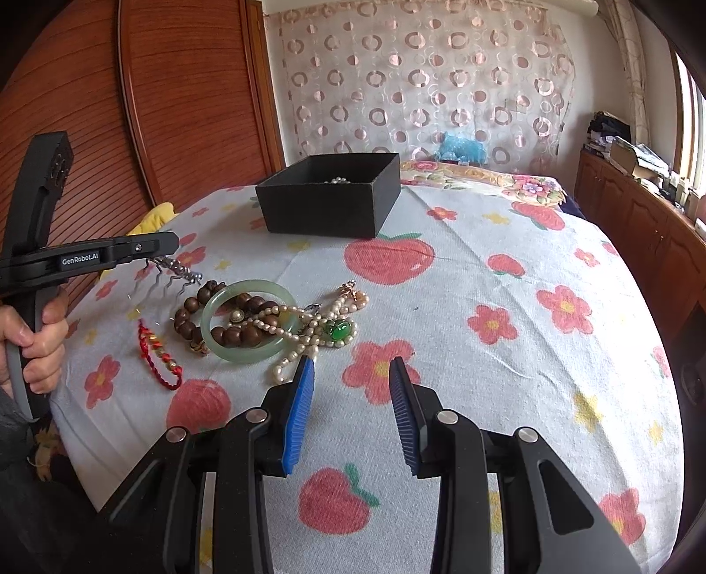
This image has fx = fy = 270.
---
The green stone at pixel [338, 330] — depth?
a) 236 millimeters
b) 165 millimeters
b
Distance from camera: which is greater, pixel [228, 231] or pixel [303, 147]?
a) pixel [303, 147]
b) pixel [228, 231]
a
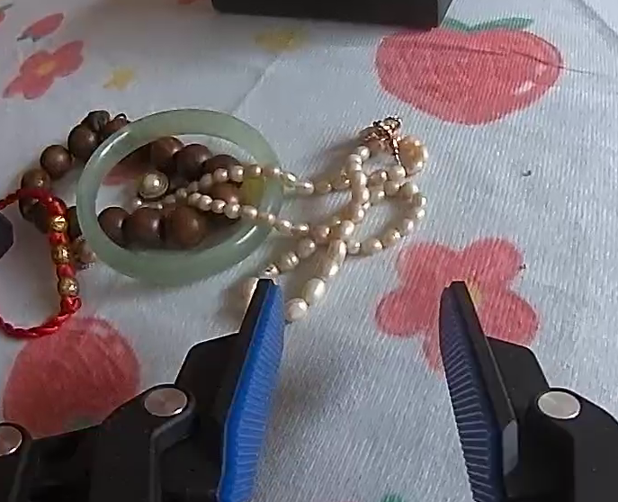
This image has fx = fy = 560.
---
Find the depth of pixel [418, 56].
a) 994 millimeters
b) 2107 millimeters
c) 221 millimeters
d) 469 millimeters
c
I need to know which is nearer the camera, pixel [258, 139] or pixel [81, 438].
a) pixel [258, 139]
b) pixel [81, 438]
b
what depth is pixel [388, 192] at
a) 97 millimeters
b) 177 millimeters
b
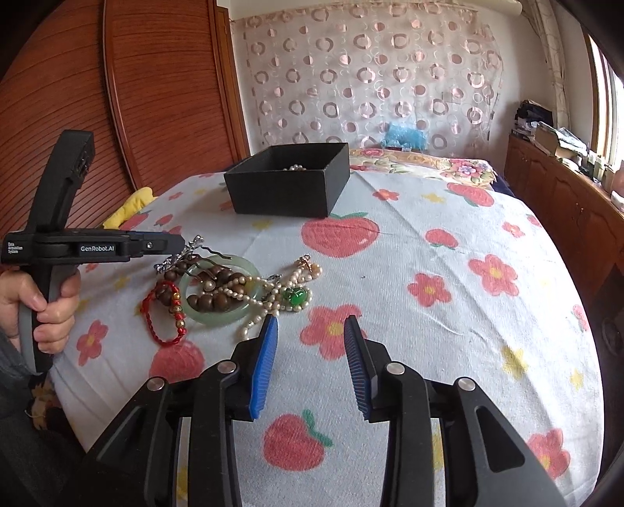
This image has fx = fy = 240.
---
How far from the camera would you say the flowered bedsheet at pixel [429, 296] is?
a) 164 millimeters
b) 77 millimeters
a
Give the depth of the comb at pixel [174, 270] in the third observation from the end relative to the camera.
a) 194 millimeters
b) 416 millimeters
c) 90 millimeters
a
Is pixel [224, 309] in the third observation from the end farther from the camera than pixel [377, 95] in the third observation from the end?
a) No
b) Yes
a
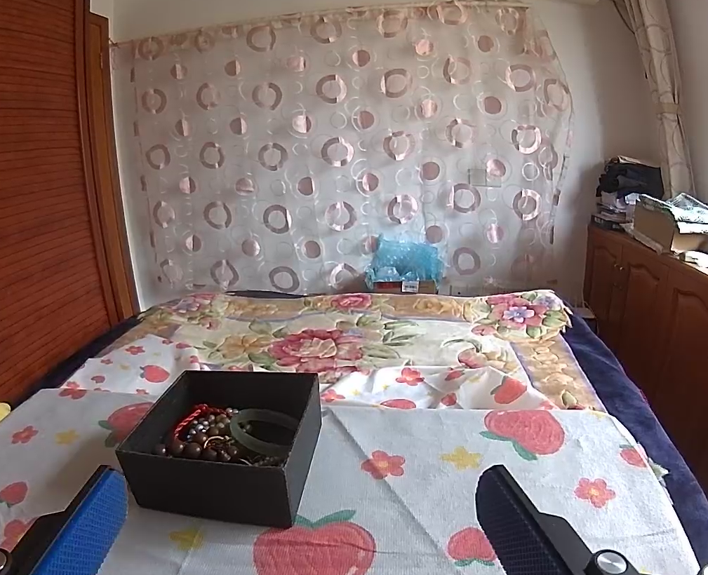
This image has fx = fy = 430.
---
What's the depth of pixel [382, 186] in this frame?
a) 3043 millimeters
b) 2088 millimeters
b
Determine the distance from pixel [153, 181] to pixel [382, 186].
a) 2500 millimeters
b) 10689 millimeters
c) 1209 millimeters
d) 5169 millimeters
c
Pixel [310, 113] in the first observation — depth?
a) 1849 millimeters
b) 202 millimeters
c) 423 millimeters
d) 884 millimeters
a
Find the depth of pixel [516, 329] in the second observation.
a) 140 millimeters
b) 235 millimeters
a
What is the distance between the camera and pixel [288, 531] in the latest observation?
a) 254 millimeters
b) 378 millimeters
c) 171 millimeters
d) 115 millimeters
a
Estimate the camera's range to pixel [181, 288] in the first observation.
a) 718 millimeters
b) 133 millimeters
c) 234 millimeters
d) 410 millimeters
c
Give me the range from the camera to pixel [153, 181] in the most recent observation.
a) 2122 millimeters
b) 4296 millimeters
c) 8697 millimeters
a
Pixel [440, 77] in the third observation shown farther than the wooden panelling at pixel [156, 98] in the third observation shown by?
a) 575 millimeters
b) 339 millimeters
a
